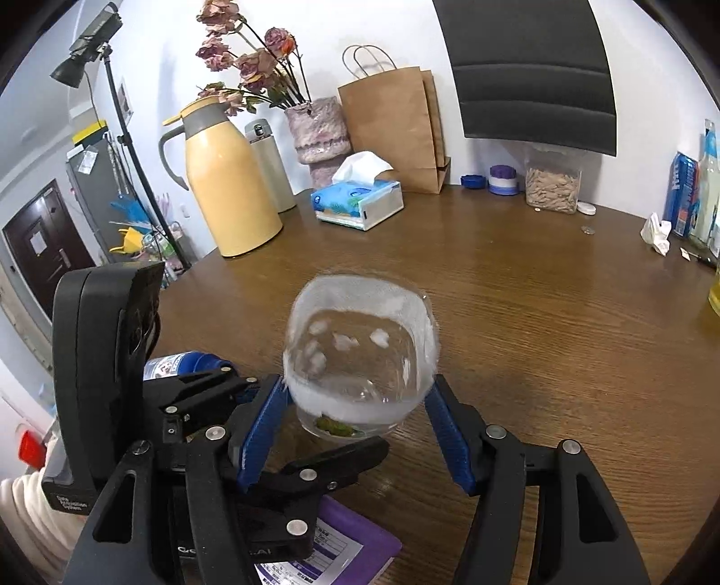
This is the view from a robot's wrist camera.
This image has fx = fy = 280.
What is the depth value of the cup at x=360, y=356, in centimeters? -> 12.1 cm, roughly.
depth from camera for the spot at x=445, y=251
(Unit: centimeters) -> The camera is 33.8 cm from the spot at x=445, y=251.
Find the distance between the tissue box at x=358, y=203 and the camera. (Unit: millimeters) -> The depth is 400 mm.
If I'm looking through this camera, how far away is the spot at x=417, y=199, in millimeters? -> The camera is 495 mm from the spot at x=417, y=199.
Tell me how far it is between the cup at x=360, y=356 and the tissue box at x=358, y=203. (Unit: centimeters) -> They're about 33.1 cm apart.
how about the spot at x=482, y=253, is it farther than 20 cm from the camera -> yes
